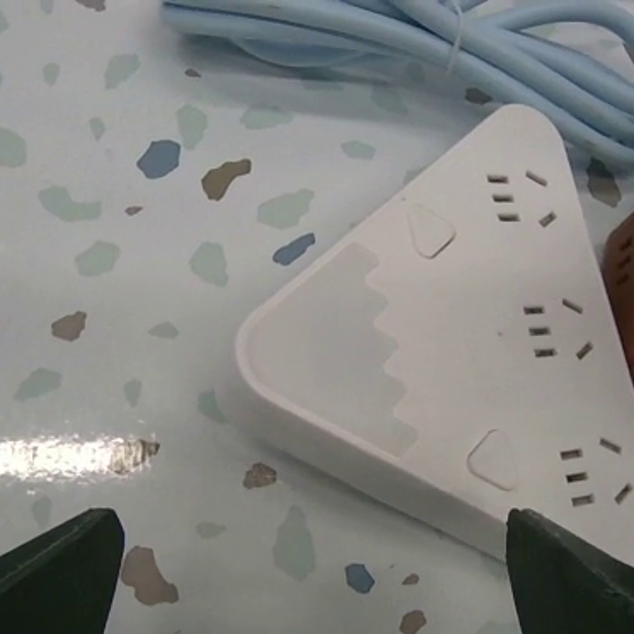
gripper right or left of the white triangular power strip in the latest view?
Left
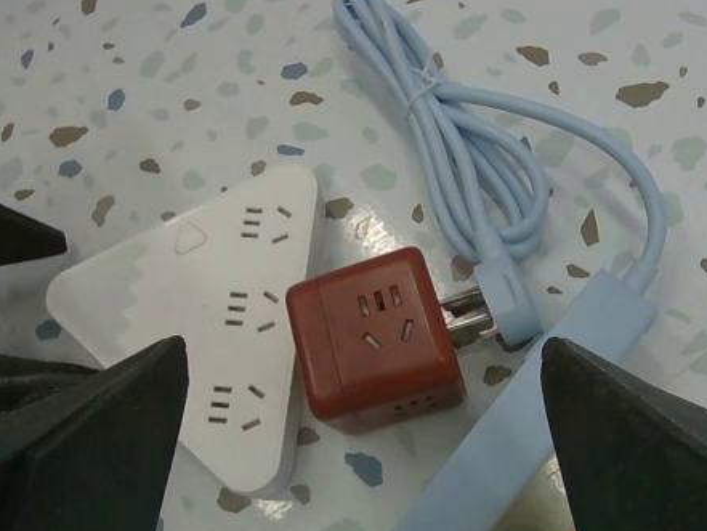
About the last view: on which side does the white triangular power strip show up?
Left
